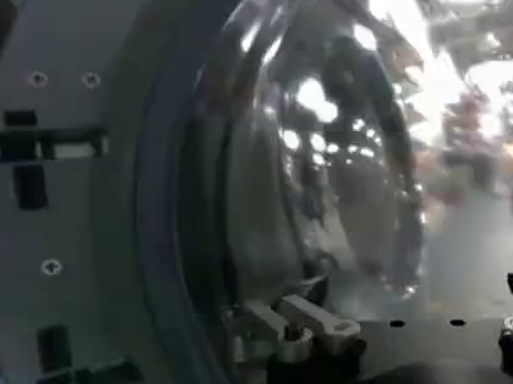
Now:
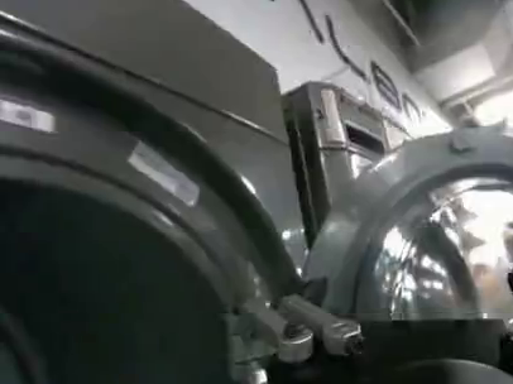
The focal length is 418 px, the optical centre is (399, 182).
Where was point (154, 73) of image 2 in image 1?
out of view
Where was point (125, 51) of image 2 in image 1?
out of view
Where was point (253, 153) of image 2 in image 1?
out of view
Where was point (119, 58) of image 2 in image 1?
out of view
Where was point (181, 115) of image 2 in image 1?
out of view
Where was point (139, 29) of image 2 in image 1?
out of view
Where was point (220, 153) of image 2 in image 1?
out of view
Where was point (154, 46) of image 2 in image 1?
out of view
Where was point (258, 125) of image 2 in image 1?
out of view
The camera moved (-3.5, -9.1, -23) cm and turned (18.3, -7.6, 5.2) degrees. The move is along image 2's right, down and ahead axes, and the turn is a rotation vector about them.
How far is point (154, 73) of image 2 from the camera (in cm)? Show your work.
Match in image 1: out of view, so can't triangulate
Depth by eye ≈ 41.5 cm
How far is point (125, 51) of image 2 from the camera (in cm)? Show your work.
Match in image 1: out of view, so can't triangulate
Depth by eye ≈ 39.0 cm
